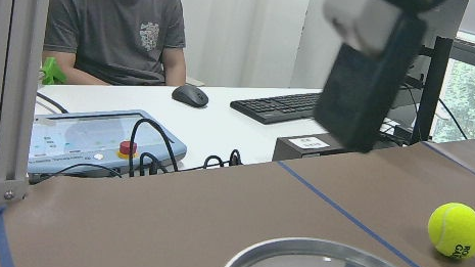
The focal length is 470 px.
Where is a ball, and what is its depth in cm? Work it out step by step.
Position in the image: (456, 229)
Edge pixels: (456, 203), (456, 258)
Span in the image = 258 - 203 = 55 px
Real span ~ 6.5 cm
Depth = focal length * real span / span in the image = 470 * 6.5 / 55 = 55.5 cm
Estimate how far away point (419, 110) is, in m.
1.162
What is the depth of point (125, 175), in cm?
82.4
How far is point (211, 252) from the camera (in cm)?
50.1
